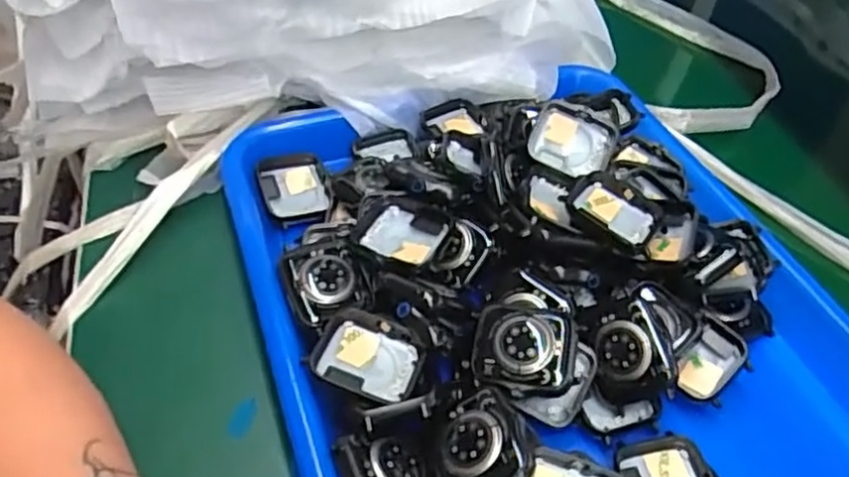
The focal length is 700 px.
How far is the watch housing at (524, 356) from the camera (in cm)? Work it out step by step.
Edge pixels: (472, 349), (576, 349)
Real size ≈ 4.4 cm
Size in the image = 576 - 472 = 104 px
Distance = focal length × real size / size in the image = 700 × 4.4 / 104 = 29.6 cm
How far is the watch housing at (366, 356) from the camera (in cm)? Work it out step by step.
Edge pixels: (322, 335), (420, 376)
Real size ≈ 4.4 cm
Size in the image = √((420 - 322)² + (376 - 335)²) = 106 px
Distance = focal length × real size / size in the image = 700 × 4.4 / 106 = 29.1 cm
